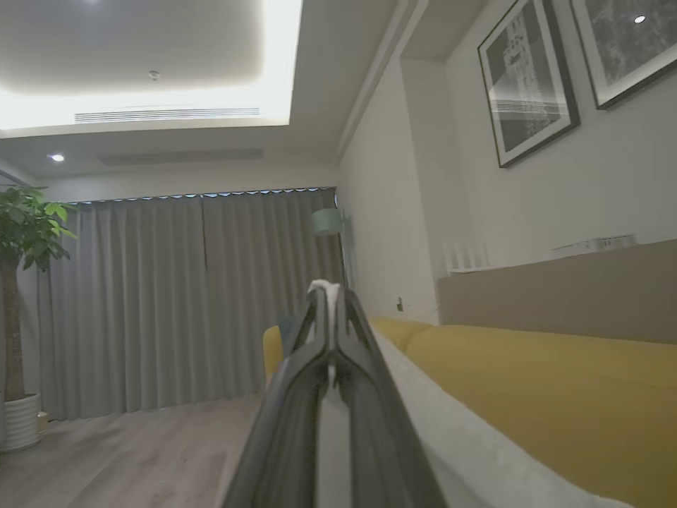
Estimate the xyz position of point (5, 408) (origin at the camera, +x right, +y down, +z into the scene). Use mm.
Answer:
(-2320, 1078, 2185)

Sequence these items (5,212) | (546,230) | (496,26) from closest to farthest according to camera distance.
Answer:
(546,230)
(496,26)
(5,212)

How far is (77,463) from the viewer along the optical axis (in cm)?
198.4

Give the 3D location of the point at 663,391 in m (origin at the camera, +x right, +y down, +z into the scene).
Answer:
(0.509, 0.216, 0.522)

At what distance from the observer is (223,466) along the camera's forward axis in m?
1.807

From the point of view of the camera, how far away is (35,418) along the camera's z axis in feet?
7.964

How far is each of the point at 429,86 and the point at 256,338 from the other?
2674 millimetres

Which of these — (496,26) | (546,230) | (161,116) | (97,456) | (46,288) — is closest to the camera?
(546,230)

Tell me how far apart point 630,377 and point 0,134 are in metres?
3.844

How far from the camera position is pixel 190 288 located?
3.397 m

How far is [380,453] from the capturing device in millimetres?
59

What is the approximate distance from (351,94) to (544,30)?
1.568 meters

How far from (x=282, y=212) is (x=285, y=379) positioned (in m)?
3.723

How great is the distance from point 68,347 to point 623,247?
13.324ft

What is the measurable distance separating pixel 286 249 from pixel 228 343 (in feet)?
3.703

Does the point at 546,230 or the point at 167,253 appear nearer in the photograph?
the point at 546,230

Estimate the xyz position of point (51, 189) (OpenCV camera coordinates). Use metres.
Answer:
(-2.835, -0.642, 3.264)

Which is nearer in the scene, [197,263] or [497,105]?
[497,105]

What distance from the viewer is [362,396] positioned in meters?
0.070

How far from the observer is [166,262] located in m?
3.392

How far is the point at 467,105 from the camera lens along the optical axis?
188.3 cm

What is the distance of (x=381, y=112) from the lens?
237.0 centimetres

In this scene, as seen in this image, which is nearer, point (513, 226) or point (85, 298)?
point (513, 226)
